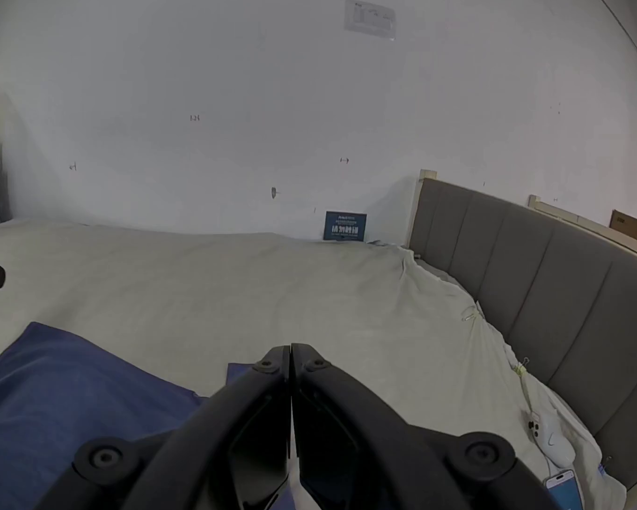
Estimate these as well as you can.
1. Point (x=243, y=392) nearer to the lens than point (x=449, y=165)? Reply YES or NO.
YES
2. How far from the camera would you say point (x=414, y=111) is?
Depth: 0.980 m.
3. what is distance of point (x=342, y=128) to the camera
Around 0.974 m.
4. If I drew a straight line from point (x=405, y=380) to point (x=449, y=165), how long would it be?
I'd say 1.022 m.
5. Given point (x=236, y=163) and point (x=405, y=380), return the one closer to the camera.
Pretty sure it's point (x=405, y=380).
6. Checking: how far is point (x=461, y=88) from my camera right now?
I'd estimate 0.958 m.
